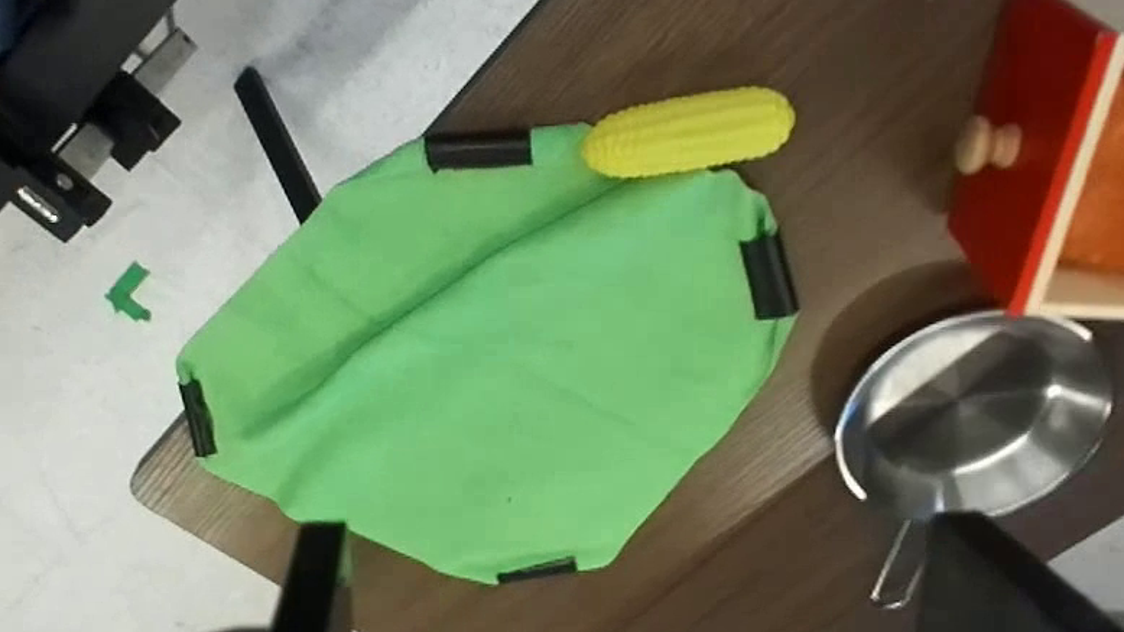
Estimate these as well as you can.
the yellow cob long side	3.7 inches
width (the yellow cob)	1.2 inches
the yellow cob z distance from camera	18.6 inches
